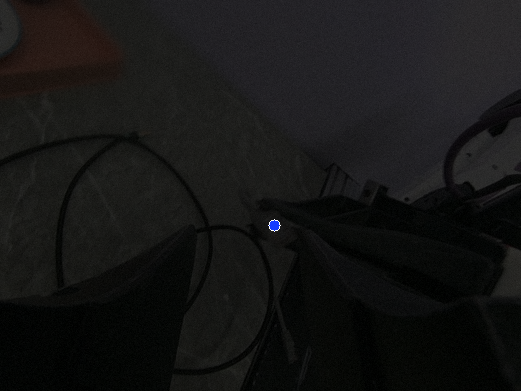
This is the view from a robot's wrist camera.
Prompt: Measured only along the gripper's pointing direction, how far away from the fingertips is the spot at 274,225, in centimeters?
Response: 1.6 centimeters

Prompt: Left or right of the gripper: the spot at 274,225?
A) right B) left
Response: A

